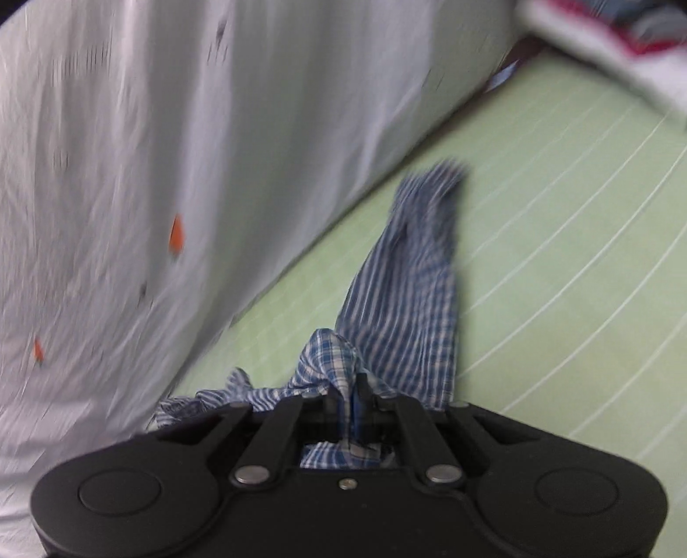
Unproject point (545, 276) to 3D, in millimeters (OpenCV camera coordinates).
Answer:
(180, -4, 252)

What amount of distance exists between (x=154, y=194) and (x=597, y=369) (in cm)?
53.2

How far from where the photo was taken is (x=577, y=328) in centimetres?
21.0

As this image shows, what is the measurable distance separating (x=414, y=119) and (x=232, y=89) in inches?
9.51

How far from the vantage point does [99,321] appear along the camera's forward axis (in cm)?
48.3

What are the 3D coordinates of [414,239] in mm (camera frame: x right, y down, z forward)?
(79, -44, 355)

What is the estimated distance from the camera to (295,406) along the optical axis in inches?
3.47

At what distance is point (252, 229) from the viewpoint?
46.8cm

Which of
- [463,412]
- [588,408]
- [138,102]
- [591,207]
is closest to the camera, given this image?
[463,412]

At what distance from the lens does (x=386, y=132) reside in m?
0.416

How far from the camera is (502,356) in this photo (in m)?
0.241

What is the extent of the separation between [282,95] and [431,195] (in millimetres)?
224

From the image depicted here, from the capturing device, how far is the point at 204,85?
32.5 cm

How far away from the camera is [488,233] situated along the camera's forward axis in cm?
32.0

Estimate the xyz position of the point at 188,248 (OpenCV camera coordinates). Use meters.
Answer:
(-0.232, -0.048, 0.452)

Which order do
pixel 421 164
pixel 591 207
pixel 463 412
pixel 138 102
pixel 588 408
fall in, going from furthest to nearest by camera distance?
pixel 421 164
pixel 138 102
pixel 591 207
pixel 588 408
pixel 463 412

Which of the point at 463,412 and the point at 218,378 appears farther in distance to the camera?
the point at 218,378

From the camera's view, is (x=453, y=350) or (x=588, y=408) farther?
(x=453, y=350)

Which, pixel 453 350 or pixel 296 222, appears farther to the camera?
pixel 296 222

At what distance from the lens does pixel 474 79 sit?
0.376 meters

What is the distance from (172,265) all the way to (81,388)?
42.1 cm

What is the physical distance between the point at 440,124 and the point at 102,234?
0.547m

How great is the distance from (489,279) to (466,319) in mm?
47
